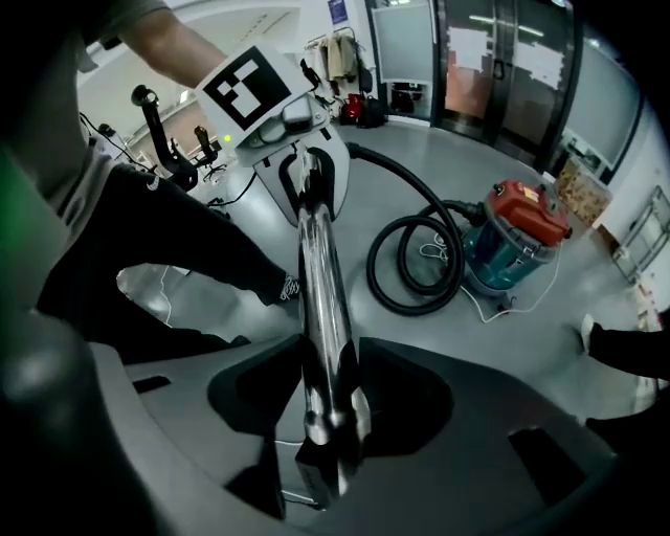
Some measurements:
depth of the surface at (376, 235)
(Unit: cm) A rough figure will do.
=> 81
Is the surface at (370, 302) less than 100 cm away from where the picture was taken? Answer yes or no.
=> yes
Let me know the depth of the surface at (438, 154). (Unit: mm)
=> 1223
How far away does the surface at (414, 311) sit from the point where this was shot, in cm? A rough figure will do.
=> 55
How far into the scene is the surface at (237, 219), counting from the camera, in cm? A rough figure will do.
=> 115
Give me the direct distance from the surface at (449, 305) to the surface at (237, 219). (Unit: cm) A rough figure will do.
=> 148
